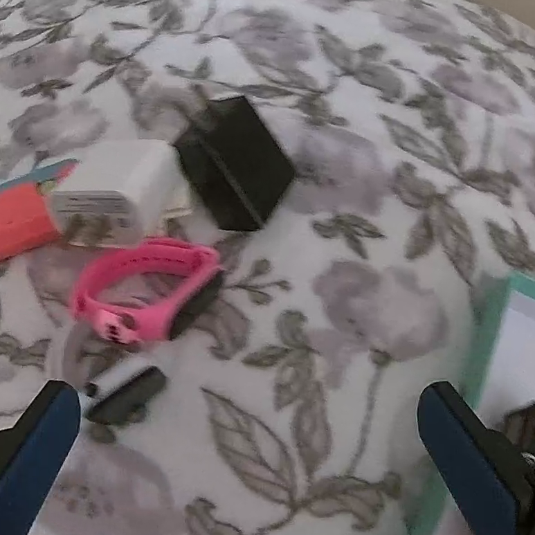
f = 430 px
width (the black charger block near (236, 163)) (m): 0.046
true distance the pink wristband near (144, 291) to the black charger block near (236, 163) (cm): 7.4
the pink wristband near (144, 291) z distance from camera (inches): 7.8
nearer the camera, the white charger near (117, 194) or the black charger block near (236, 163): white charger
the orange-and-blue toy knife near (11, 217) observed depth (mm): 190
